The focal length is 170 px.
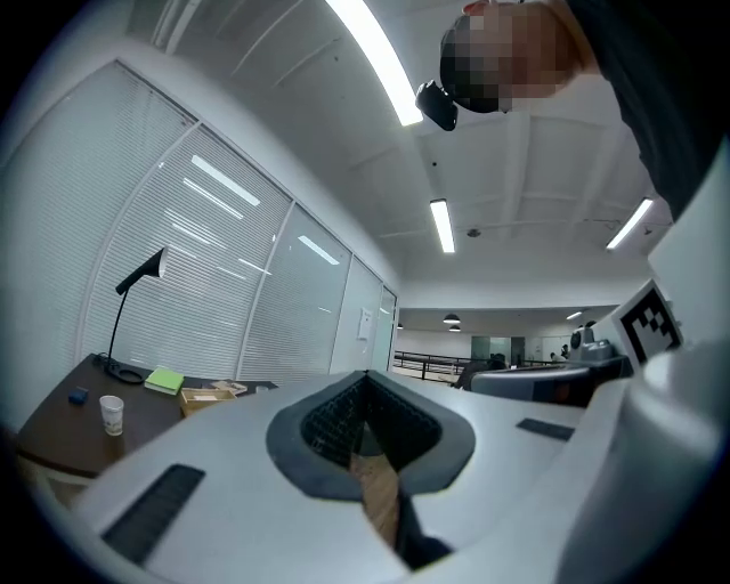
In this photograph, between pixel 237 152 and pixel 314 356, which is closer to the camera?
pixel 237 152

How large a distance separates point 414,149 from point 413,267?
256.9 cm

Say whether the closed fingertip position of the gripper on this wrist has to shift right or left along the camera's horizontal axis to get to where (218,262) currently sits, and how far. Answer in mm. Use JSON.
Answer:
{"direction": "left", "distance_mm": 996}

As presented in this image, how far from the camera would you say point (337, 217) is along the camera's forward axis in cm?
208.0

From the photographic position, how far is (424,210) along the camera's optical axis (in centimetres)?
284.2

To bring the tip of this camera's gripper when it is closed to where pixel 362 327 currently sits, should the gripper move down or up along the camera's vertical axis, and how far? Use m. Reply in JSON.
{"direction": "down", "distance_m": 0.507}

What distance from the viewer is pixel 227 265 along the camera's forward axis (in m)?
1.009

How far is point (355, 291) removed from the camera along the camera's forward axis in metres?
2.403

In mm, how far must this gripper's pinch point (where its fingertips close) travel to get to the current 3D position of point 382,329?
3128

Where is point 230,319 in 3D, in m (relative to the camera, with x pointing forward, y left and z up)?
(1.023, 0.938, -0.208)

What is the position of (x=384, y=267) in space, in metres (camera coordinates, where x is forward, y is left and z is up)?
(3.262, -0.388, 0.441)

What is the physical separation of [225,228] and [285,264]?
0.577m

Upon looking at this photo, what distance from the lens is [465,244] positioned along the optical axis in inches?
139.33

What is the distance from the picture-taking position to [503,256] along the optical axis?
10.453 feet

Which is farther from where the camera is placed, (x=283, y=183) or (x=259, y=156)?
(x=283, y=183)

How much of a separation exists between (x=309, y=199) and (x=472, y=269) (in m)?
3.488

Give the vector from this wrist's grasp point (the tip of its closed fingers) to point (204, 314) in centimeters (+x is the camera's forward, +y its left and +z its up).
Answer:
(75.7, 103.7, -10.1)

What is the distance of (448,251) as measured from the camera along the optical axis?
2.694 meters

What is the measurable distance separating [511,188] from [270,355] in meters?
3.925

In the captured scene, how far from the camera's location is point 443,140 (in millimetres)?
1763

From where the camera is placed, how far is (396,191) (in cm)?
259.7

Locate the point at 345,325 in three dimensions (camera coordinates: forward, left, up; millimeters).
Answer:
(2157, 251, -451)

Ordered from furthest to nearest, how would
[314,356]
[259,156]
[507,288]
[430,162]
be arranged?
[507,288]
[430,162]
[314,356]
[259,156]

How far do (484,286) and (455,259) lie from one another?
2.918 ft

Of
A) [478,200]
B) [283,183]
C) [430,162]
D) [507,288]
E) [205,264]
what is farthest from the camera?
[507,288]

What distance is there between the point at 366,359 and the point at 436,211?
2.346 m

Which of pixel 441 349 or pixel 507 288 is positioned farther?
pixel 441 349
